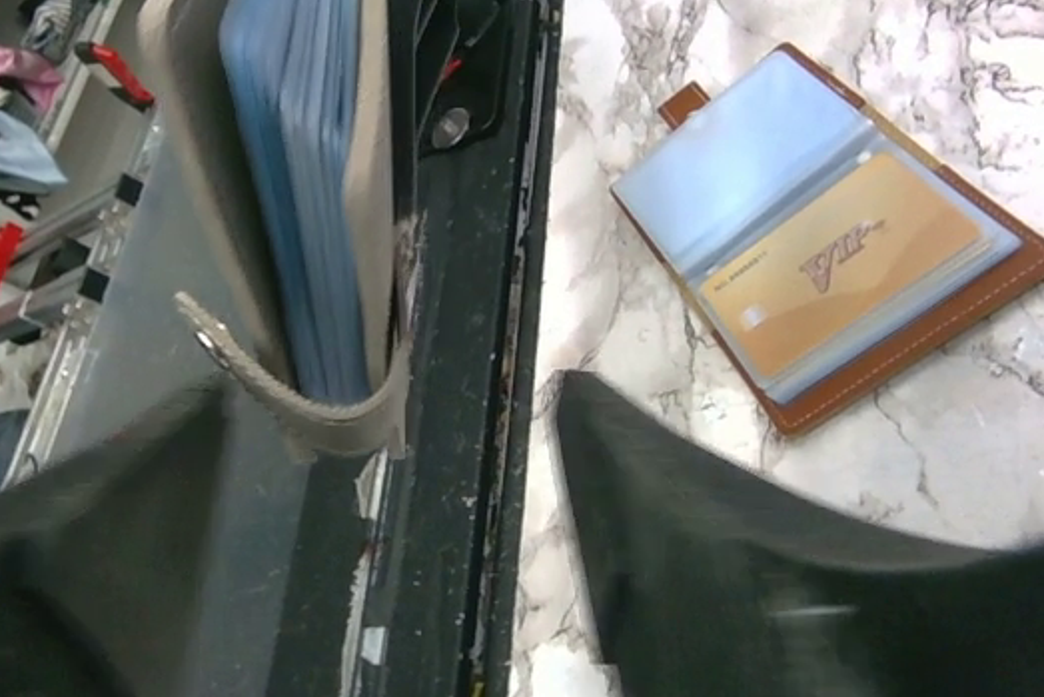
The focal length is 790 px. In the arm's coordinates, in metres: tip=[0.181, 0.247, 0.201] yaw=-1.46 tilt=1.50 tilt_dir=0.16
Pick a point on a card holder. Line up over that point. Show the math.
Card holder: at (178, 22)
Going straight down, the gripper lands at: (396, 392)
Error right in the picture ≈ 0.026 m (measured parallel to the ground, though from here the point appears left of the landing spot)
Error up in the picture ≈ 0.014 m
Picture right, in the arm's axes = (cos(yaw), sin(yaw)) = (cos(-1.46), sin(-1.46)) = (0.111, -0.994)
Picture up, in the arm's axes = (-sin(yaw), cos(yaw)) = (0.994, 0.111)
Move = error right × picture right + error up × picture up = 0.026 × (0.111, -0.994) + 0.014 × (0.994, 0.111) = (0.017, -0.024) m
Target = tip + move = (0.181, 0.247) + (0.017, -0.024) = (0.198, 0.223) m
Length of the move = √(0.017² + (-0.024)²) = 0.029 m
Lined up to begin with (within 0.02 m)? 0.029 ≥ 0.02, so no
